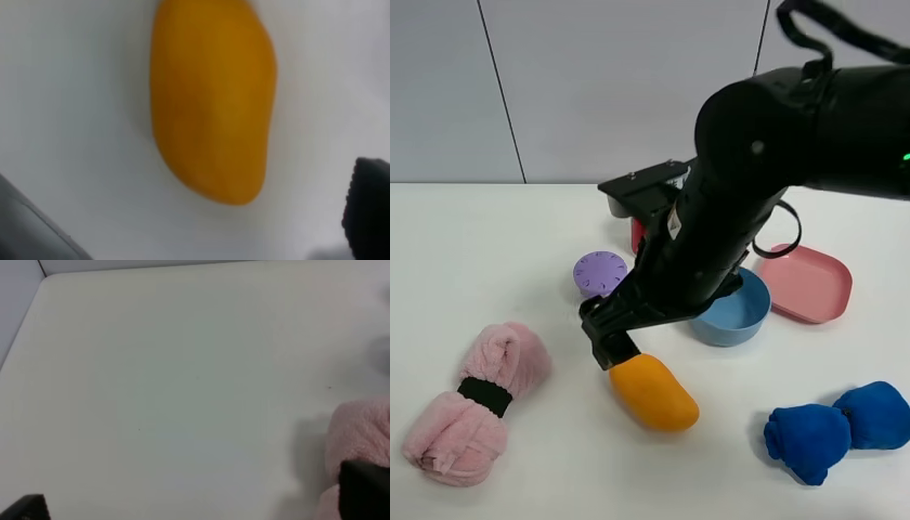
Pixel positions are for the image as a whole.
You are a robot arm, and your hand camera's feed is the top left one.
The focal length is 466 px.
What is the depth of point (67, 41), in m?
0.288
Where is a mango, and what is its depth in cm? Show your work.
Position in the image: (213, 90)
Edges: (149, 78), (276, 84)
Apparent size = √((276 - 149)² + (84 - 78)²) = 127 px
Real size ≈ 6.9 cm
Depth = focal length × real size / apparent size = 466 × 6.9 / 127 = 25.3 cm
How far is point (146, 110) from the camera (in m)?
0.286
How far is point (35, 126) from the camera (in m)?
0.299
